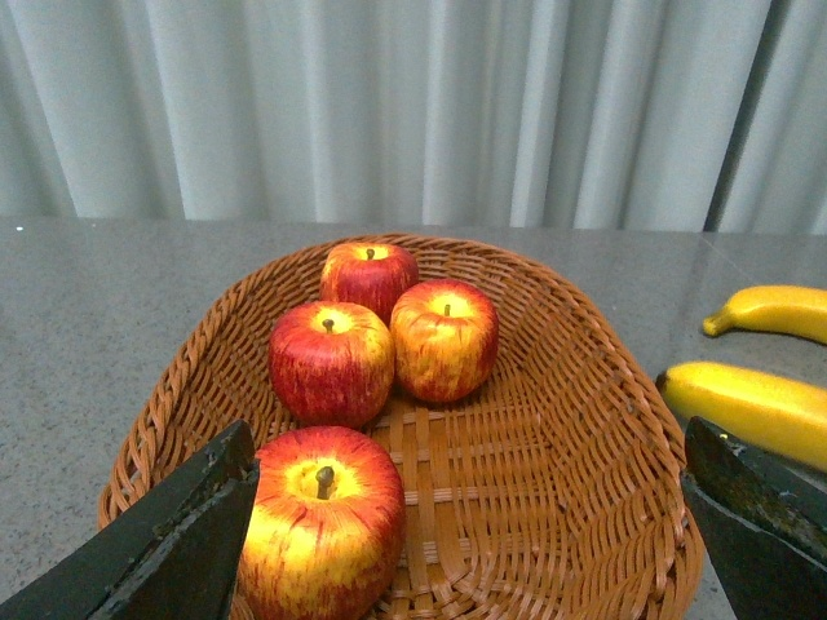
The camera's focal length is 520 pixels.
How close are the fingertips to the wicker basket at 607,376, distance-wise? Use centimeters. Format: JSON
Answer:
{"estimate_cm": 19.4}
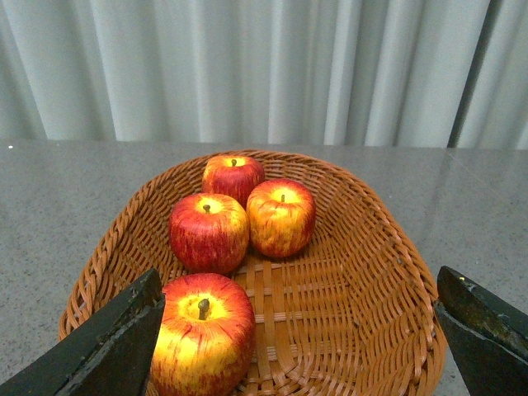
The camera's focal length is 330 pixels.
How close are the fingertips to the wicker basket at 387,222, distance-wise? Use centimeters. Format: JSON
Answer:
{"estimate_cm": 20.1}
